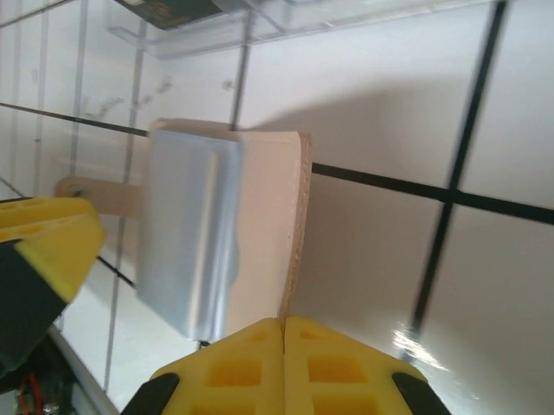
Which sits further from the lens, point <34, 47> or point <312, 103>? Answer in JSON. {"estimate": "point <34, 47>"}
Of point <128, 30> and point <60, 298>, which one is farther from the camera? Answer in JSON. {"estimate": "point <128, 30>"}
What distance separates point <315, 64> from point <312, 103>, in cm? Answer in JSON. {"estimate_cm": 1.5}
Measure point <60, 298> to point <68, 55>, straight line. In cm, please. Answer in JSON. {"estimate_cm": 24.6}
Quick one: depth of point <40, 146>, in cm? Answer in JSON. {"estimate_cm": 35.6}
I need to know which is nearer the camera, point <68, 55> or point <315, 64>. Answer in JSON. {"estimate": "point <315, 64>"}
